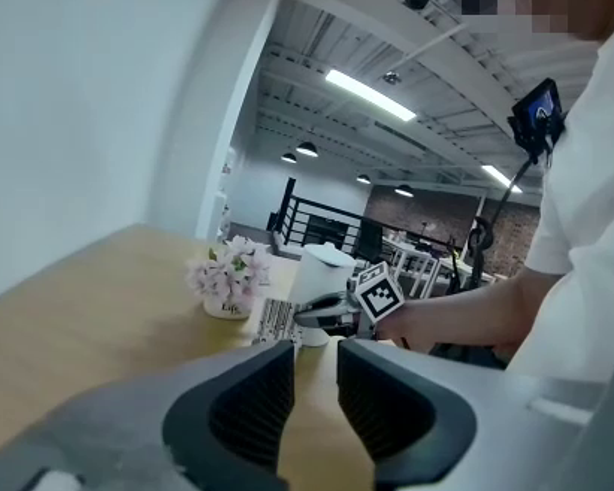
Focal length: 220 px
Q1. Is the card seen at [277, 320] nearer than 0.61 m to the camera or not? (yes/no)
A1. yes

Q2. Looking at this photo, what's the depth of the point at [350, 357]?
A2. 0.10 m

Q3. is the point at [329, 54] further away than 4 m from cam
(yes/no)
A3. no

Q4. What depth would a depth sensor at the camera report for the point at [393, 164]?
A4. 4.32 m

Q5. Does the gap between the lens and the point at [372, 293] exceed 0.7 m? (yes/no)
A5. no

